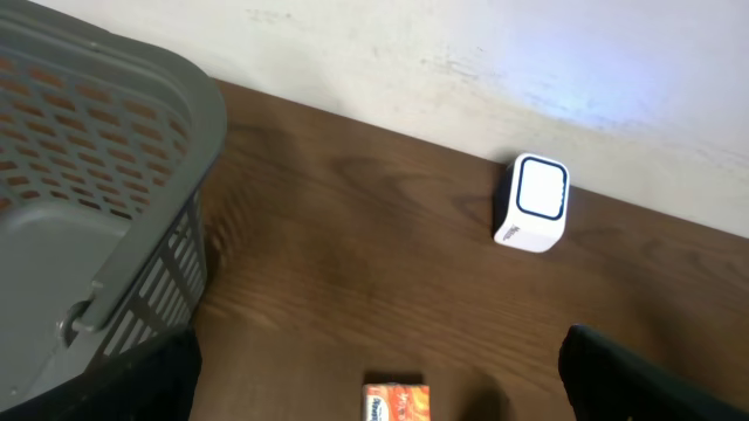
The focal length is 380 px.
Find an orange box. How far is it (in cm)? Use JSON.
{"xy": [396, 402], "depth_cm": 40.4}
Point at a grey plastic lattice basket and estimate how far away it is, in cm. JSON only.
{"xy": [121, 243], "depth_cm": 19.6}
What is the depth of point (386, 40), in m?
0.50
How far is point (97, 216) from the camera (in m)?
0.45
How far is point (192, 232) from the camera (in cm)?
31.0
